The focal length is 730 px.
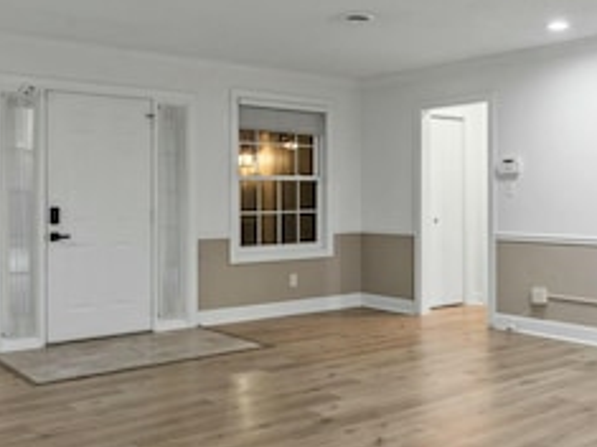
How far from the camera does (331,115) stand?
7.70m

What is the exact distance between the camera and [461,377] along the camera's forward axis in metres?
4.83

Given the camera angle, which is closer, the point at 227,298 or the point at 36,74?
the point at 36,74

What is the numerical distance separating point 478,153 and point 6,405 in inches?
224

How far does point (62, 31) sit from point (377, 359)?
3.44m

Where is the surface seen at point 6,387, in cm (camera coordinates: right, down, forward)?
(-184, 104, 478)

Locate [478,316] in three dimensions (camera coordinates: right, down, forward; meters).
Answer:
(1.83, 0.92, 7.22)

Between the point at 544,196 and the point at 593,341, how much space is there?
126 centimetres

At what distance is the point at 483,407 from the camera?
4.13 m

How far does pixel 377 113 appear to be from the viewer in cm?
772

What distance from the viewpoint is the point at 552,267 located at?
6.07m

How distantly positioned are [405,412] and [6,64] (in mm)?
4011

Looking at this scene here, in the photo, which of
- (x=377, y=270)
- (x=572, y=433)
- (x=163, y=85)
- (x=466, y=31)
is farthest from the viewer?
(x=377, y=270)

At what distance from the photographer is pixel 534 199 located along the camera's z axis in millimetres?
6199

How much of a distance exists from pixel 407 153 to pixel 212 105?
2.05 m

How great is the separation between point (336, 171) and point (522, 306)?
2.48 m

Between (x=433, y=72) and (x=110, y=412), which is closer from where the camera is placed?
(x=110, y=412)

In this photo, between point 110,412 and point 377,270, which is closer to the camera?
point 110,412

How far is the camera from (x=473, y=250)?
8138mm

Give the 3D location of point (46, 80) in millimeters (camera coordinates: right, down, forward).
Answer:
(-1989, -1155, 5903)

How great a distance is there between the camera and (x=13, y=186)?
5.88 meters

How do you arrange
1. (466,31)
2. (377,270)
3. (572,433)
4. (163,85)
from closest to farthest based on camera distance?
(572,433), (466,31), (163,85), (377,270)

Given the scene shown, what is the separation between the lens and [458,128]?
809 cm
